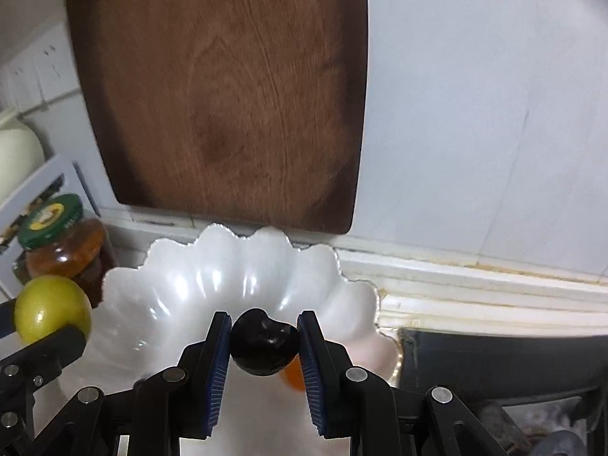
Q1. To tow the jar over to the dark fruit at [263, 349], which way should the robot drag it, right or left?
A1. right

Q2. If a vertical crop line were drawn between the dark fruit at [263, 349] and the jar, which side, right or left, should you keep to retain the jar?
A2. left

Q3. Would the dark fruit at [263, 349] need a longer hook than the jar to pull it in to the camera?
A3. no

